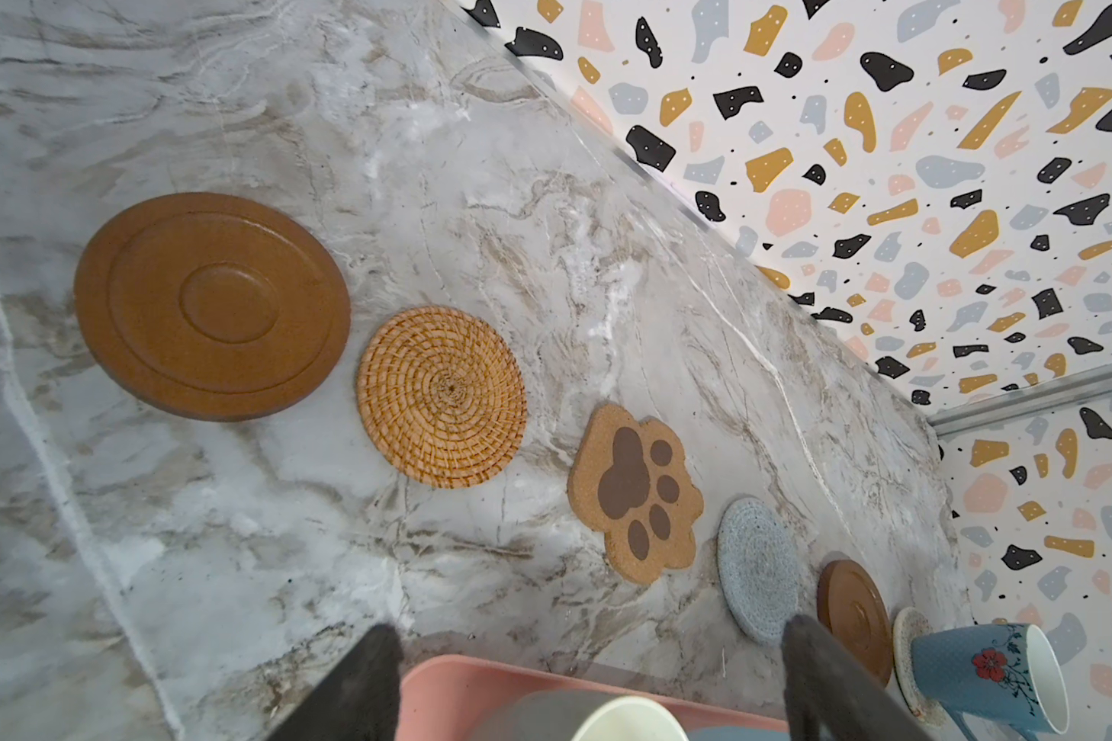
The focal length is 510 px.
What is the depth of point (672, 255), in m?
0.516
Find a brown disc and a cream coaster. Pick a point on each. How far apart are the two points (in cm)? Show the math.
Brown disc: pixel (210, 303), depth ≈ 24.8 cm
Cream coaster: pixel (912, 663), depth ≈ 52.9 cm
Difference across the image ≈ 60.5 cm
Depth difference = 52.9 − 24.8 = 28.1 cm
Total distance = √(difference across the image² + depth difference²) = √(60.5² + 28.1²) = 66.7 cm
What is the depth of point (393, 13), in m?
0.393
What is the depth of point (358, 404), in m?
0.279
